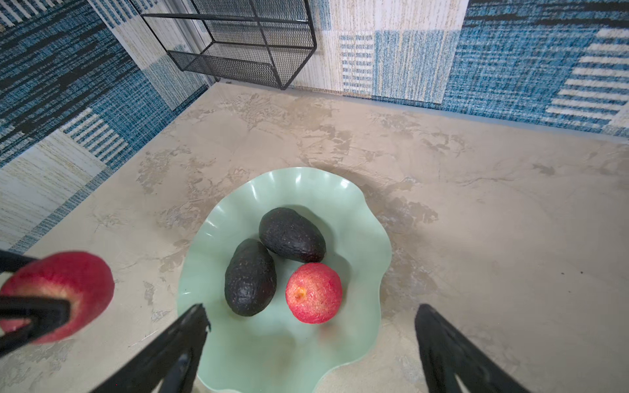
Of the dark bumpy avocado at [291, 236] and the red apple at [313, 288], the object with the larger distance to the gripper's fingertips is the dark bumpy avocado.
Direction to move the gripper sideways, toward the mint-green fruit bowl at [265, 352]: left.
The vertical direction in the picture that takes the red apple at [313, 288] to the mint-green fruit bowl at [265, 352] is down.
